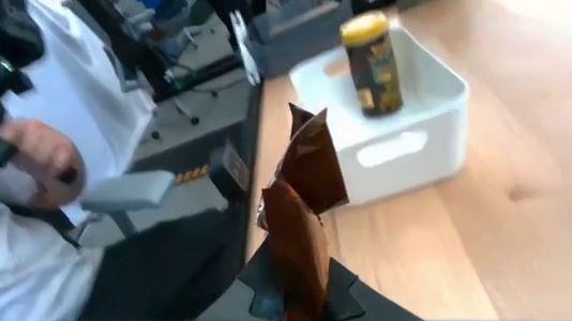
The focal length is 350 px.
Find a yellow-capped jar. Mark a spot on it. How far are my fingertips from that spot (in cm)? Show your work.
Where the fingertips would meet: pixel (288, 250), depth ≈ 10.9 cm
Yellow-capped jar: pixel (365, 37), depth ≈ 36.2 cm
Forward = object depth - fingertip depth = 36.2 - 10.9 = 25.3 cm
Right of the fingertips ≈ 10.5 cm
Down from the fingertips ≈ -17.9 cm
Straight-line distance = √(forward² + right² + down²) = √(25.3² + 10.5² + (-17.9)²) = 32.7 cm
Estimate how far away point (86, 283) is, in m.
0.617
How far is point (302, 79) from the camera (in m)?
0.438
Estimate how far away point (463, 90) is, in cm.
28.1
